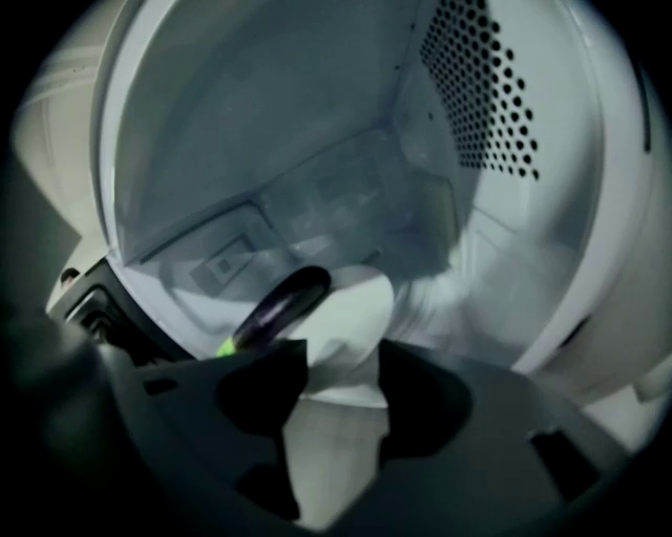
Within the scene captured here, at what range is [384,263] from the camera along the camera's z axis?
0.195 meters

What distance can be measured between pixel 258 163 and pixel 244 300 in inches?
8.31

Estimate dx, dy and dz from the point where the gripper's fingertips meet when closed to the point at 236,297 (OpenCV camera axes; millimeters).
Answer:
(-159, 0, 124)

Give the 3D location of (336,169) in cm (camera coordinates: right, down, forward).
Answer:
(-0.3, -15.0, 22.6)

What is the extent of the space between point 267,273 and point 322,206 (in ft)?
0.539

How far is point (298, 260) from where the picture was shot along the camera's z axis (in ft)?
1.034

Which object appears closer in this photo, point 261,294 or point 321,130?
point 321,130

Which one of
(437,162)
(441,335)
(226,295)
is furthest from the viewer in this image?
(226,295)

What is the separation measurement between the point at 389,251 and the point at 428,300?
0.328ft

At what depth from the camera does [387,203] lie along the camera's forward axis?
9.64 inches

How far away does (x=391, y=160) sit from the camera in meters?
0.204

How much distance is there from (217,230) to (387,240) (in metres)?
0.271

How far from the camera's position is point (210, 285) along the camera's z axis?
0.199 metres

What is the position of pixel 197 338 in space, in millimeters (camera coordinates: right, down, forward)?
(-177, 93, 150)

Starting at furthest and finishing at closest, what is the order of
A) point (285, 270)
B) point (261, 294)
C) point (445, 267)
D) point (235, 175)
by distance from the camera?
1. point (285, 270)
2. point (261, 294)
3. point (235, 175)
4. point (445, 267)

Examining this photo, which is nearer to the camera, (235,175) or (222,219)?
(235,175)

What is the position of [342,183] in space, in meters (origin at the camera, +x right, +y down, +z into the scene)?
(0.007, -0.133, 0.240)

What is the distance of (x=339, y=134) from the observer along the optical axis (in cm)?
17.8

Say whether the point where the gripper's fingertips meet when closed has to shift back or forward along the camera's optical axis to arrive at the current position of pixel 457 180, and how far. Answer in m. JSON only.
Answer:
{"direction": "back", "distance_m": 0.043}

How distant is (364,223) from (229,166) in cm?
22.1

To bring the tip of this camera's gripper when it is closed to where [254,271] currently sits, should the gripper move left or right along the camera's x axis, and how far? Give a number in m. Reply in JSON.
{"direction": "left", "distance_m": 0.148}

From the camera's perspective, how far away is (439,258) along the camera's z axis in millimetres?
159

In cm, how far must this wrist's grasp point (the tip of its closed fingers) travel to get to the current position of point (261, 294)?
20.5

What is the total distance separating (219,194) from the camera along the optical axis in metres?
0.176

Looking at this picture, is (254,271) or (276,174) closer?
(276,174)

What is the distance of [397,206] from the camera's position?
242mm

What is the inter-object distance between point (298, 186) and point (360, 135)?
0.128m
